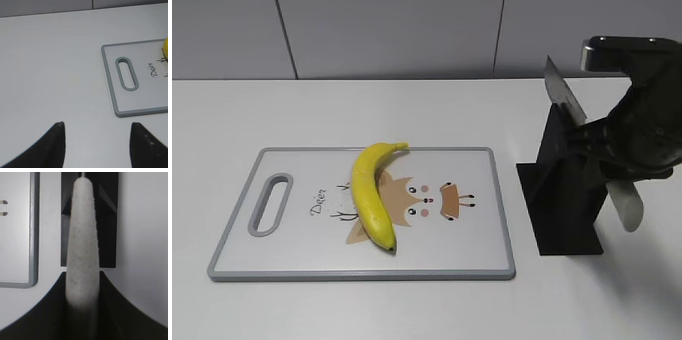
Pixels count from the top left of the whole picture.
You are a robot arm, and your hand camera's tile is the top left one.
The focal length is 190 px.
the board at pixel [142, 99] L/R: right
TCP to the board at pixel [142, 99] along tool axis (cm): 26.0
